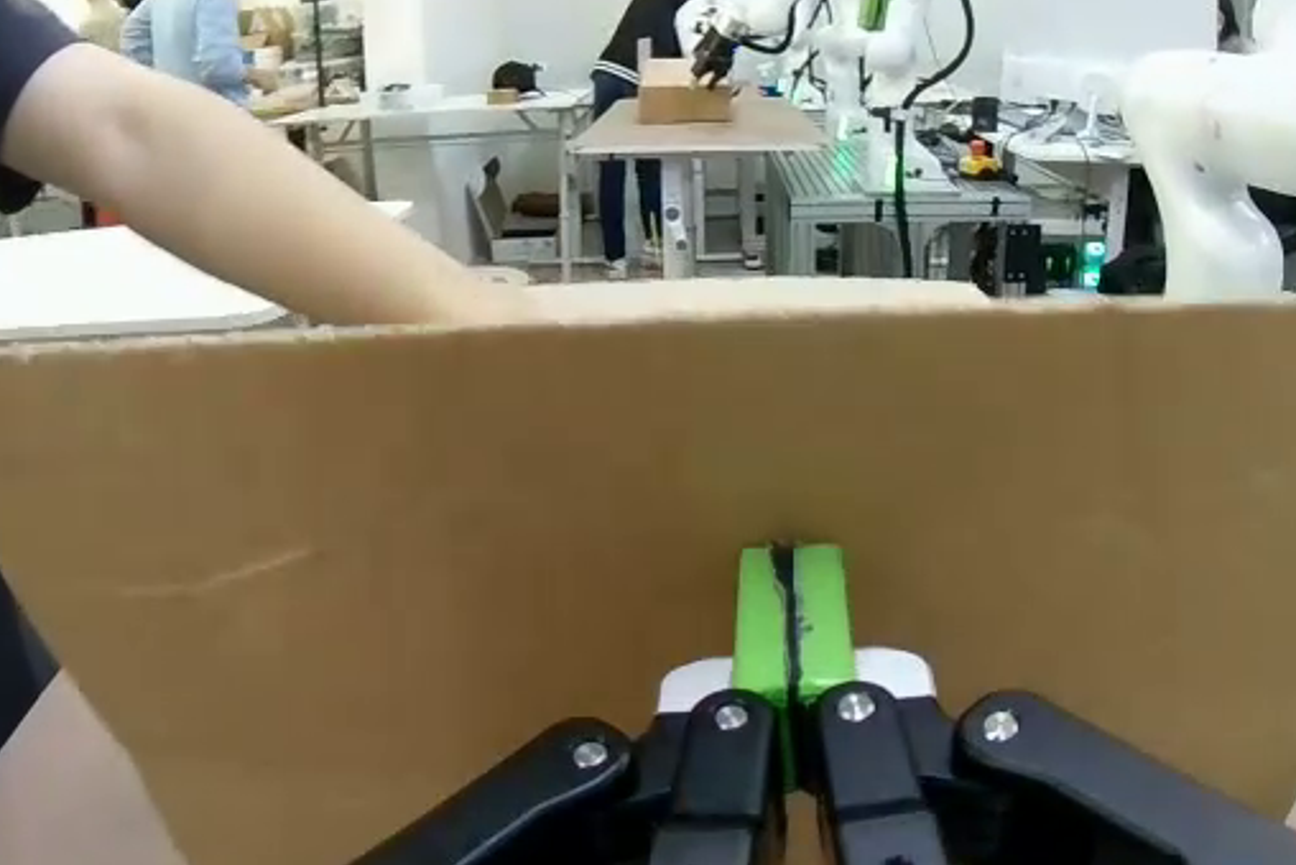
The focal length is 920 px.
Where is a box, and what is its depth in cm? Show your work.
Pixel: (672, 100)
Edges: (641, 91), (730, 91)
Size in pixels = 730 − 641 = 89 px
Physical size ≈ 24.0 cm
Depth = focal length × physical size / size in pixels = 920 × 24.0 / 89 = 248.1 cm
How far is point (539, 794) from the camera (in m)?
0.093
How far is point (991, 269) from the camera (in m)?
2.401
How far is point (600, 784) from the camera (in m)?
0.095
